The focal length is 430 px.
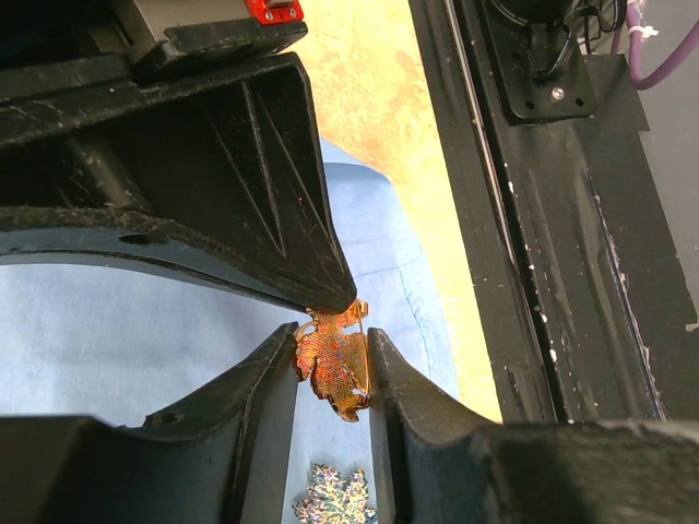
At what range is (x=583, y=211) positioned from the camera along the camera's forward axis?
0.292 m

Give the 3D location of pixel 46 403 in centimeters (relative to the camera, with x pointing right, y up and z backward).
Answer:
(-15.5, -6.9, -21.0)

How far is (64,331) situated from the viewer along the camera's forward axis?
0.721 feet

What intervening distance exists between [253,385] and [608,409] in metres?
0.258

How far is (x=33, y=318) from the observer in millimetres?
219

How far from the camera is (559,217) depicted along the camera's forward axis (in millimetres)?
289

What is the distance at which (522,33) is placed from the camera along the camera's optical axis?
12.27 inches

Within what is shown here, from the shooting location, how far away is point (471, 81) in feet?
1.019

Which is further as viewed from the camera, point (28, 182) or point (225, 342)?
point (225, 342)

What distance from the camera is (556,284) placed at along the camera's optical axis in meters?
0.278

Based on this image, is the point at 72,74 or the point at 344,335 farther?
the point at 344,335

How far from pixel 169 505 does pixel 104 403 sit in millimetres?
200

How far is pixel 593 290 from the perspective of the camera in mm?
280

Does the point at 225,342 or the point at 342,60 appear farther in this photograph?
the point at 342,60

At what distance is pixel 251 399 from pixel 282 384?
0.083ft

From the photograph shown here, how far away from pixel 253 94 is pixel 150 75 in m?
0.043

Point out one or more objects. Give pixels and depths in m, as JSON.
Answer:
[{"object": "gold leaf-shaped metal brooch", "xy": [333, 366], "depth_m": 0.136}]

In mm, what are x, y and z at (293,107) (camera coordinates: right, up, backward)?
(-18, 45, -122)
